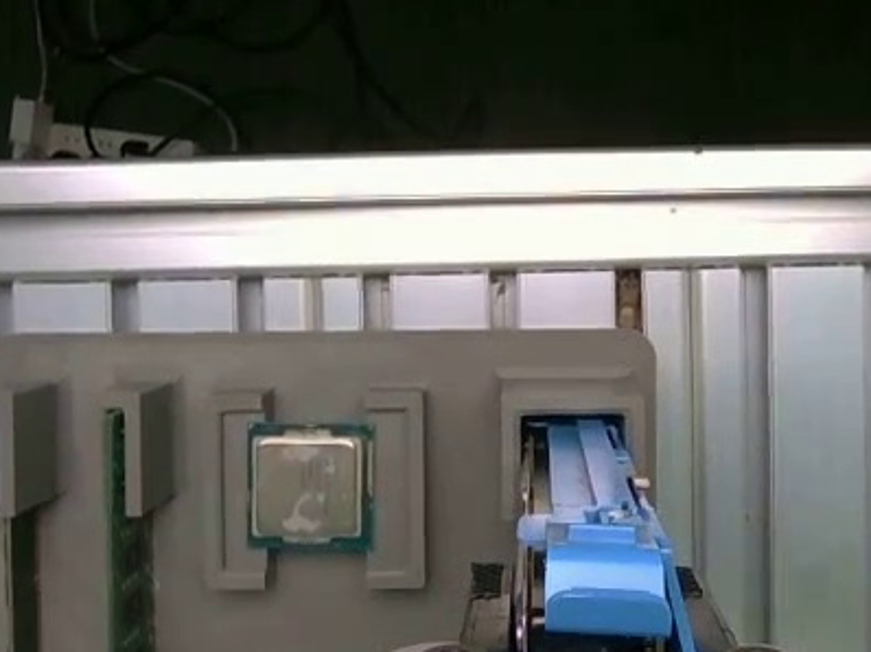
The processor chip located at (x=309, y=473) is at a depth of 25.4 centimetres.
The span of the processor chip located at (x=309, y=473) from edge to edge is 3.5 centimetres.
